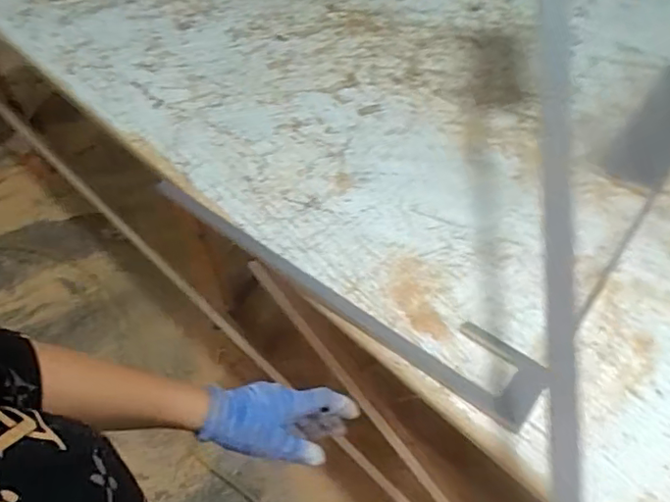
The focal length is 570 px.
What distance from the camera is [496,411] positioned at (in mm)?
672

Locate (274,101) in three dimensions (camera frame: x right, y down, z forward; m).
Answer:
(-0.120, -0.297, 1.126)

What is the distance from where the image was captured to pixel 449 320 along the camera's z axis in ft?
2.479

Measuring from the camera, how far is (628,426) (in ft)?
2.188

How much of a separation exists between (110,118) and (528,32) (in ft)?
2.883

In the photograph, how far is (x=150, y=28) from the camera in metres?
1.390

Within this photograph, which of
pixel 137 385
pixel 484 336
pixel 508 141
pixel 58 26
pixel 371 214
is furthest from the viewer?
pixel 58 26

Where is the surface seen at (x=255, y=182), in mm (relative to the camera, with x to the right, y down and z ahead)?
(-132, -114, 948)

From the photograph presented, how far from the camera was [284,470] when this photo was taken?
1482 millimetres

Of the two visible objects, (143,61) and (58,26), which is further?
(58,26)

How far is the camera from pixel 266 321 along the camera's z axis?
1702mm

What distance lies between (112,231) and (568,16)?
1745mm

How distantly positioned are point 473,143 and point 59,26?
1.092 m

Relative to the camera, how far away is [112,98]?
116.5cm

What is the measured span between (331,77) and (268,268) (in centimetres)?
51.7

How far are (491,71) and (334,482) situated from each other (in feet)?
3.397

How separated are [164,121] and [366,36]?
0.495 meters

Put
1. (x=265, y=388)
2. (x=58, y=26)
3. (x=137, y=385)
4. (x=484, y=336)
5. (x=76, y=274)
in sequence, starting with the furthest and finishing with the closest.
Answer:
(x=76, y=274) > (x=58, y=26) > (x=484, y=336) > (x=265, y=388) > (x=137, y=385)

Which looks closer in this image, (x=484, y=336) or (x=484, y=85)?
(x=484, y=336)

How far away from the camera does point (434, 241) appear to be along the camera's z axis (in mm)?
846

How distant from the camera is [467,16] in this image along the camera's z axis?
4.264ft

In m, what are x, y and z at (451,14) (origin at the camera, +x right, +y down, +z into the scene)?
(0.273, -0.554, 1.327)

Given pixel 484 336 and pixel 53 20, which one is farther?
pixel 53 20
